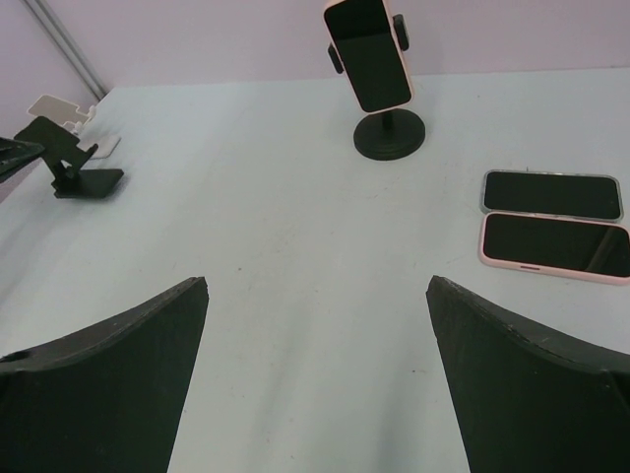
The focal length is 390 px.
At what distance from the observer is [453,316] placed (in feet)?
0.402

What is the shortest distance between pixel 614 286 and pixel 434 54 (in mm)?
466

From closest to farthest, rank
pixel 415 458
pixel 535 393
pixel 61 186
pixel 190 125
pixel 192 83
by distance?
pixel 535 393 < pixel 415 458 < pixel 61 186 < pixel 190 125 < pixel 192 83

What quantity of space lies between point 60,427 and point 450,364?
10.6 cm

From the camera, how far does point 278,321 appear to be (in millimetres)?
459

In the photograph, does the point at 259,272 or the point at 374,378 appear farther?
the point at 259,272

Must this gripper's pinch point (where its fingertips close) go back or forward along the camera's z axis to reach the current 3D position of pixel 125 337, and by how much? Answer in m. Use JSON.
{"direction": "back", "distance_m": 0.062}

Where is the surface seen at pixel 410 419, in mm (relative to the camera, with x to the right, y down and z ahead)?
(87, 171, 364)

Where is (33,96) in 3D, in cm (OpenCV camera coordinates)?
(-62.3, -31.3, 83.1)

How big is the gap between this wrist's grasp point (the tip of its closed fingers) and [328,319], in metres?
0.307

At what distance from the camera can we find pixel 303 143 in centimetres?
65.1

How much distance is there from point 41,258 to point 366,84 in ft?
1.906

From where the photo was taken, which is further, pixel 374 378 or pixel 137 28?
pixel 137 28

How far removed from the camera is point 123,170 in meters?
0.688

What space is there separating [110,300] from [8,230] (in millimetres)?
330

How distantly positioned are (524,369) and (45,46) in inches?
43.25

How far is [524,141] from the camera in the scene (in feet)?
1.776

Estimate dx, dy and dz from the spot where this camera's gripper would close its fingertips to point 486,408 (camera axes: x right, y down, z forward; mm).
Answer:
(44, 27, -51)

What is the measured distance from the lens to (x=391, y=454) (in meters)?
0.350

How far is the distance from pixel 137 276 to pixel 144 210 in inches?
5.38

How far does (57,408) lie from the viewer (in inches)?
2.58

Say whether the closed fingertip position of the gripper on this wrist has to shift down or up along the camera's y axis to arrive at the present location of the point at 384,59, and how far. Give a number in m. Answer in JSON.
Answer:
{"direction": "up", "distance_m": 0.234}

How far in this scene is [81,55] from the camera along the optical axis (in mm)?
889

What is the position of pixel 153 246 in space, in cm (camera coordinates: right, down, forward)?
(-25.3, 1.1, 58.3)

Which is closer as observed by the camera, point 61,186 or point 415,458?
point 415,458

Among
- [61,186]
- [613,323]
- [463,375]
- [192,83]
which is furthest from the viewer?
[192,83]

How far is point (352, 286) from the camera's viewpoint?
1.527ft
